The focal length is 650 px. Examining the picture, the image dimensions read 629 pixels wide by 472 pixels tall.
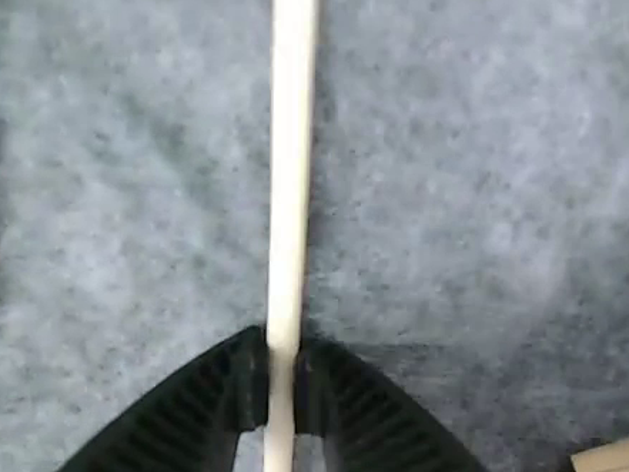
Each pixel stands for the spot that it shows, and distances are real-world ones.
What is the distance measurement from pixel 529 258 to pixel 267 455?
0.07 metres

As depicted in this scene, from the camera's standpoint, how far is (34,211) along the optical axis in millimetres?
126

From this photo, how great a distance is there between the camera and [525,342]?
141 mm

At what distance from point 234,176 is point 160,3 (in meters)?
0.03

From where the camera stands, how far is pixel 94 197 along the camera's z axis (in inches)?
4.89

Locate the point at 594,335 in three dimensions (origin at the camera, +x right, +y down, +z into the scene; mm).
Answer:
(60, 22, 141)

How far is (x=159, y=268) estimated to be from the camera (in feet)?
0.43

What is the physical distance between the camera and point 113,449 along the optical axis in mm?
94

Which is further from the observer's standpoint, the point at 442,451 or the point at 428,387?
the point at 428,387

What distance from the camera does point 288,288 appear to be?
5.07 inches

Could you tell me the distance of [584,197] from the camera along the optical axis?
129 mm

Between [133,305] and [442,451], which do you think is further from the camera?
[133,305]

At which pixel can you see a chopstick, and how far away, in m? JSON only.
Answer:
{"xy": [294, 121], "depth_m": 0.115}

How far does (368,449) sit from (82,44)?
85 millimetres

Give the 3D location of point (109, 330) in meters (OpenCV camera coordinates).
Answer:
(-0.043, 0.020, 0.136)

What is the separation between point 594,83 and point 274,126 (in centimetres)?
5.9

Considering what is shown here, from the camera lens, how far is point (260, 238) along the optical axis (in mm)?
129
